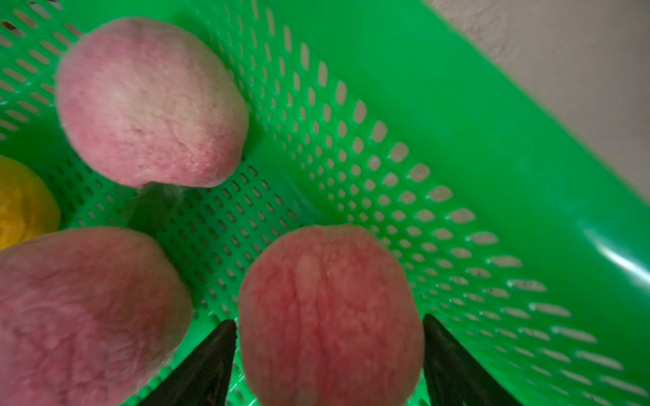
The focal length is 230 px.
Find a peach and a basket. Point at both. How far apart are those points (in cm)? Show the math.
Peach: pixel (330, 305), depth ≈ 6.8 cm
Basket: pixel (492, 140), depth ≈ 4.8 cm
Difference across the image ≈ 5.3 cm
Depth difference = 6.8 − 4.8 = 2.0 cm
Distance = √(difference across the image² + depth difference²) = √(5.3² + 2.0²) = 5.7 cm
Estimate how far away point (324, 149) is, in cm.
9.2
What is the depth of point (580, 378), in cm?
6.9
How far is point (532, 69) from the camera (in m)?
0.158
